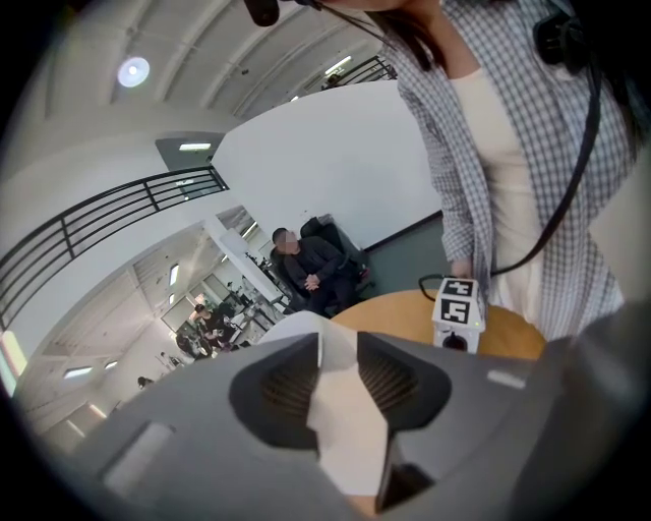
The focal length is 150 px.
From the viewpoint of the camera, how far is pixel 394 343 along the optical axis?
0.08m

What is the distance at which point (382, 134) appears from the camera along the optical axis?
1.63 metres

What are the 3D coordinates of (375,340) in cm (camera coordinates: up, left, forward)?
(-5.4, -3.0, 9.2)

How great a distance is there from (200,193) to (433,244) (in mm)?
3969

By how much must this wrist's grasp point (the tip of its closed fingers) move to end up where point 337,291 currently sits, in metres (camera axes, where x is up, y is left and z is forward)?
(-0.223, -0.049, 1.196)

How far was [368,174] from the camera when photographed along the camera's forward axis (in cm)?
194.0

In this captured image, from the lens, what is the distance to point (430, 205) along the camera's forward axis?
1906 mm

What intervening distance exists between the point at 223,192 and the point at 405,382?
3.52 meters

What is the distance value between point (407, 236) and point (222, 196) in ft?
11.13

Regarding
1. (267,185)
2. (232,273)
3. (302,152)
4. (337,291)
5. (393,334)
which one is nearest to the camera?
(393,334)

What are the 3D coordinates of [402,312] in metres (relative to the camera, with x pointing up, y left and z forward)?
(-0.184, -0.247, 0.483)

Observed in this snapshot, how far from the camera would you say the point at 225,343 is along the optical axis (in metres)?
1.90

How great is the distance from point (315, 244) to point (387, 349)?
1.25 metres

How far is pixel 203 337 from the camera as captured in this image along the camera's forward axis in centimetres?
195.8

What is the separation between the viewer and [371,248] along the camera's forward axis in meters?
2.48

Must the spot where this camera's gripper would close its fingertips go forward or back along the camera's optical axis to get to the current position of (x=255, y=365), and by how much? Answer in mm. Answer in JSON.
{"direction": "back", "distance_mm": 50}

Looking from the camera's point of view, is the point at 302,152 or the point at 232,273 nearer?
the point at 302,152

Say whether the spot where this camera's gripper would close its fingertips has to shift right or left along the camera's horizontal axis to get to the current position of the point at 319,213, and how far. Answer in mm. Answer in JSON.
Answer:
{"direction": "left", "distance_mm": 181}

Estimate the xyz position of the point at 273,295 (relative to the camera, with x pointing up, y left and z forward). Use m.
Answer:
(-0.613, 0.983, 2.476)

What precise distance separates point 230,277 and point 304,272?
3.82m

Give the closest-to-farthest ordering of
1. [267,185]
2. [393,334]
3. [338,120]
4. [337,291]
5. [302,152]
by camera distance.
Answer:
1. [393,334]
2. [337,291]
3. [338,120]
4. [302,152]
5. [267,185]

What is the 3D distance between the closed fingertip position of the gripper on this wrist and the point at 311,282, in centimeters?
119.7

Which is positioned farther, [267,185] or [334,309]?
[267,185]

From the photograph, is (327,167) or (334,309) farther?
(327,167)

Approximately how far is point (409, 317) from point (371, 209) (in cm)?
198.7

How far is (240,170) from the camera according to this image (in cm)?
234.3

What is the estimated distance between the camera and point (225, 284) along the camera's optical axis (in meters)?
4.12
